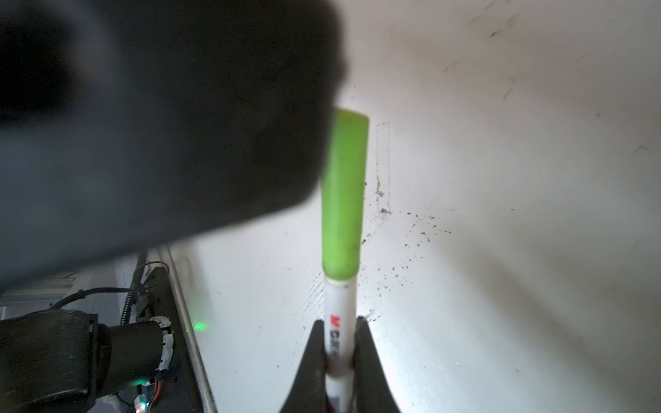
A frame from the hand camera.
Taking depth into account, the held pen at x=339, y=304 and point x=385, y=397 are 0.025 meters apart.
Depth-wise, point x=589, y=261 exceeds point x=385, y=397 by 0.073 meters.
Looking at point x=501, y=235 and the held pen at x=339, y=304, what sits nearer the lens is the held pen at x=339, y=304.
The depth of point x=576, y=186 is 0.144 meters.
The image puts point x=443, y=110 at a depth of 0.194 meters.
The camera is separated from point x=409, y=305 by 0.173 meters.
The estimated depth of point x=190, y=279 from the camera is 0.299 meters.
